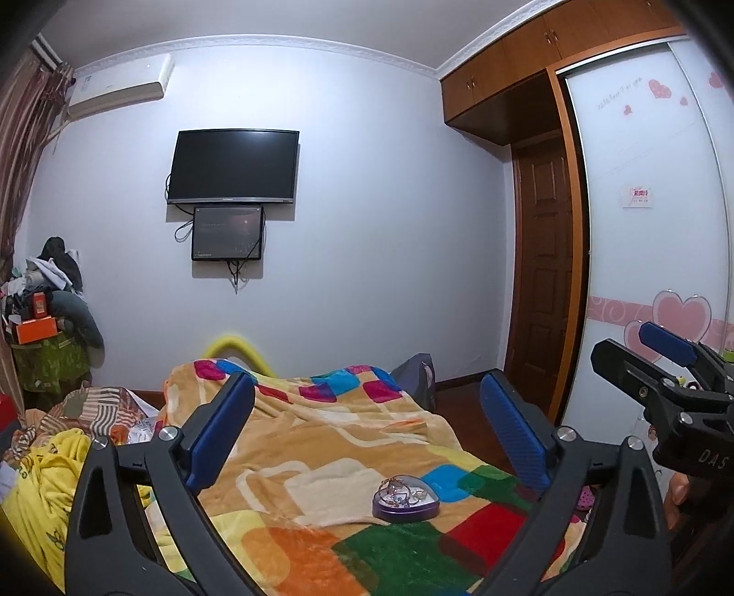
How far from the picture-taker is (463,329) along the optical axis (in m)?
2.06

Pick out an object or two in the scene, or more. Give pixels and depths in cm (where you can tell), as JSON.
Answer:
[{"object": "purple heart-shaped tin", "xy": [405, 500], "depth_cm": 35.0}, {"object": "TV", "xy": [234, 167], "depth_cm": 128.7}, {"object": "small screen", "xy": [227, 234], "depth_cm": 132.5}, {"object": "wardrobe", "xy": [651, 229]}]

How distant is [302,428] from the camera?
541 millimetres

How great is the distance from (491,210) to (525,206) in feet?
0.99

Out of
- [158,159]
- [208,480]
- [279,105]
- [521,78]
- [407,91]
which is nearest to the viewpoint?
[208,480]

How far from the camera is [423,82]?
1709 mm

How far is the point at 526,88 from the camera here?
110.3 centimetres

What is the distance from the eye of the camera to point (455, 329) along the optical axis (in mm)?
2033

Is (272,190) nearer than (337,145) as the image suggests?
Yes

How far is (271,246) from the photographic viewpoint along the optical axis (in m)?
1.49

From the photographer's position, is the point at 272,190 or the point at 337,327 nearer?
the point at 272,190

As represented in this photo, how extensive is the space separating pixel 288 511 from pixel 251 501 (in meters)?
0.06

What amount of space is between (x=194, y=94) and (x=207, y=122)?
0.27 m

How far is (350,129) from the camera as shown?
5.139 feet

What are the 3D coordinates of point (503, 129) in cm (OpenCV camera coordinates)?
(105.6, -129.1, 172.5)

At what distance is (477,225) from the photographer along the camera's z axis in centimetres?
200.4

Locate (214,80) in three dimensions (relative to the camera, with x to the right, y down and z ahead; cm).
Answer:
(-97.3, -136.6, 119.1)

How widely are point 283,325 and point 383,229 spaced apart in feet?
2.76
